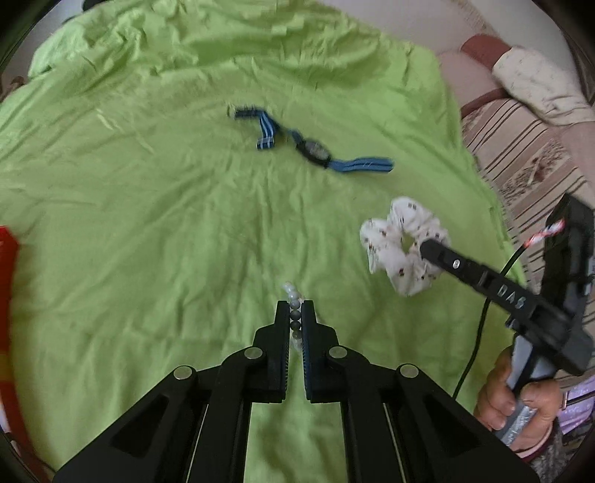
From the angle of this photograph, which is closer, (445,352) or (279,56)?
(445,352)

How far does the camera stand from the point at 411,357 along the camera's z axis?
0.596ft

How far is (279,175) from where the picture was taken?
233 millimetres

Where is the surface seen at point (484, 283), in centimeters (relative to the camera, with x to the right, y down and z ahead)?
(12.3, 2.3, 11.0)

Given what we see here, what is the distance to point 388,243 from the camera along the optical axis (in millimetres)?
165

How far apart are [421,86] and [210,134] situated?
432 mm

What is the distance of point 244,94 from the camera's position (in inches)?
11.16

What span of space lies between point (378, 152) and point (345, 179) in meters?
0.111

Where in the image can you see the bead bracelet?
(294,297)

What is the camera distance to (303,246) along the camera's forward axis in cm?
20.4

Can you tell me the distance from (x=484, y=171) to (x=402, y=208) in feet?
1.544

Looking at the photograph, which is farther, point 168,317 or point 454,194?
point 454,194

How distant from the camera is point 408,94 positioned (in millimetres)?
342

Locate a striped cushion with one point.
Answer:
[521,149]

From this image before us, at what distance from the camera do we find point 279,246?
19.5 centimetres

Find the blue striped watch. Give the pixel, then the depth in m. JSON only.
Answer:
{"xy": [312, 149], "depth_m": 0.266}

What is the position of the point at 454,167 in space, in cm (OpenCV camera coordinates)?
(32.3, -16.4, 36.5)

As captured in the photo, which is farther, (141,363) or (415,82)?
(415,82)

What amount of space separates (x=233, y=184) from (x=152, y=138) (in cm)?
11.8

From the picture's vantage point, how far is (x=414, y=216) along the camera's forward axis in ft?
0.606
